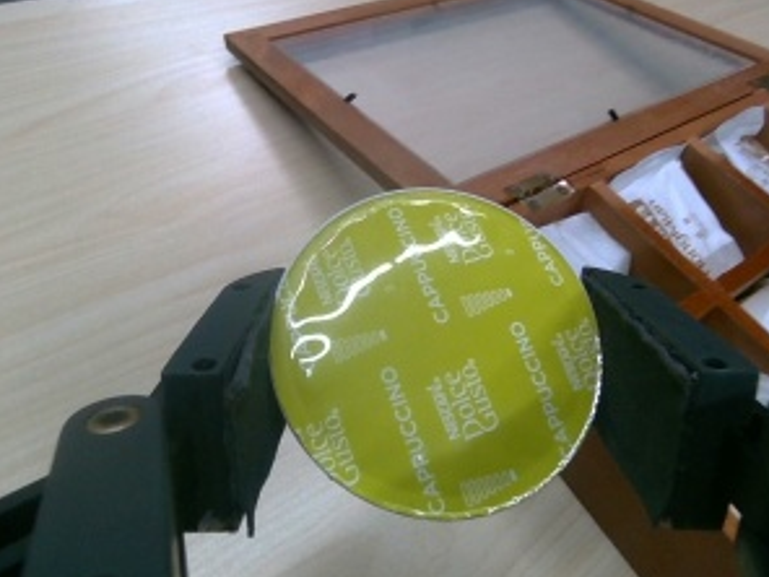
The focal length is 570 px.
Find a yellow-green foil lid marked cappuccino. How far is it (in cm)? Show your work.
Position in the image: (435, 354)
Opposite edges: (271, 354), (598, 354)
Size in the image = 598 - 271 = 327 px
Real size: about 5.0 cm
Distance from the camera = focal length * real size / size in the image = 570 * 5.0 / 327 = 8.7 cm
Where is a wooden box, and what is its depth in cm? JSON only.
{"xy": [502, 87], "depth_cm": 32.5}
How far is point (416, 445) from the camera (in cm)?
8.2
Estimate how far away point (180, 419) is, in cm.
7.0
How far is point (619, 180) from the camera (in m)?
0.23
